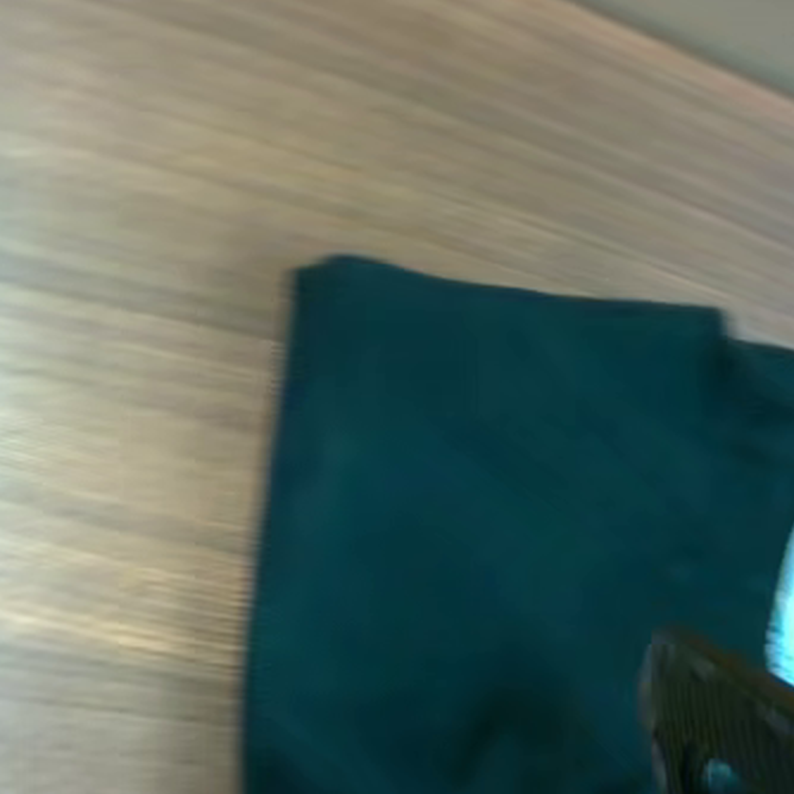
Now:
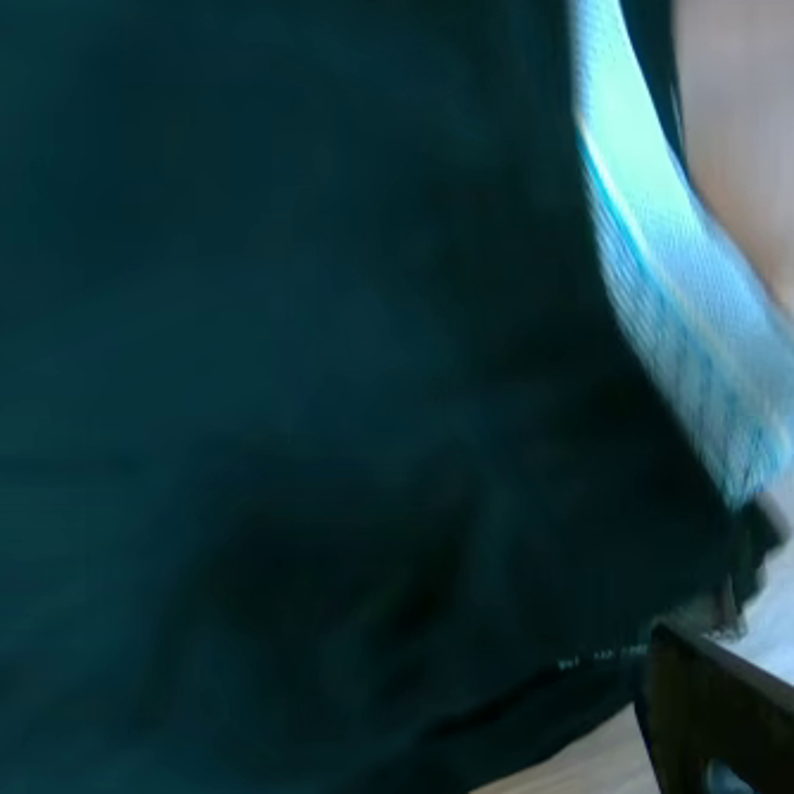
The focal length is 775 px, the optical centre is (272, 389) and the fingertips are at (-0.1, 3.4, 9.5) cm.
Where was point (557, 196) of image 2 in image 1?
[759, 587]
